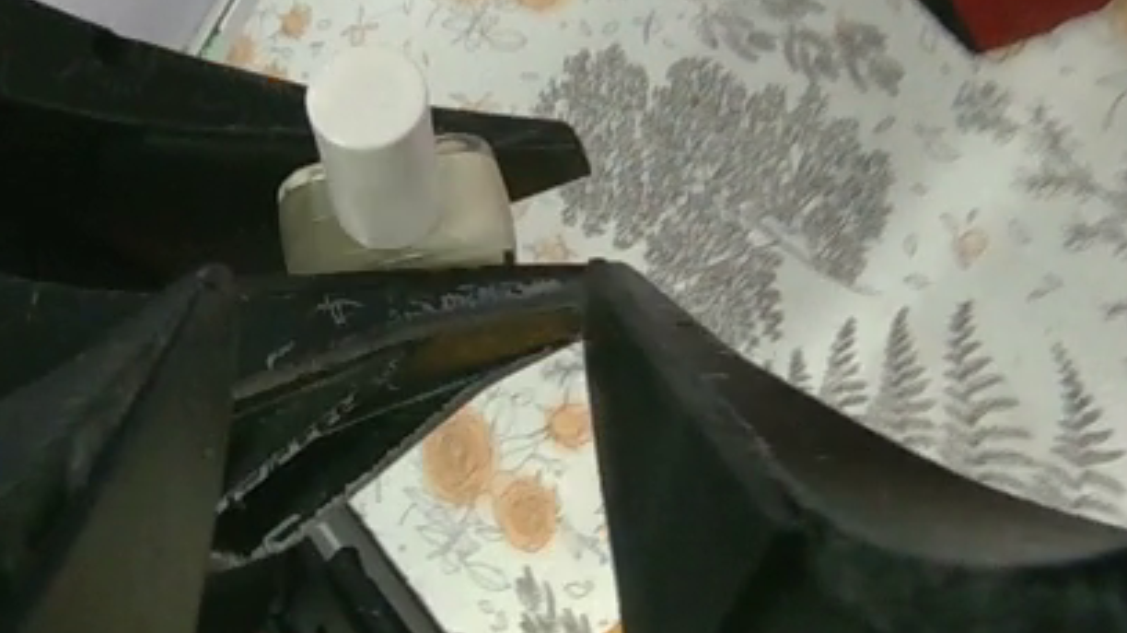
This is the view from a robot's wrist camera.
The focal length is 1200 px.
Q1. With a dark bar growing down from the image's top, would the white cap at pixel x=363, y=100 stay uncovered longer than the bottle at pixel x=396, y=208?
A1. no

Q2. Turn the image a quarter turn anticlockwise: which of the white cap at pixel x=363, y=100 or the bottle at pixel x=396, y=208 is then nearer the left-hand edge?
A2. the white cap

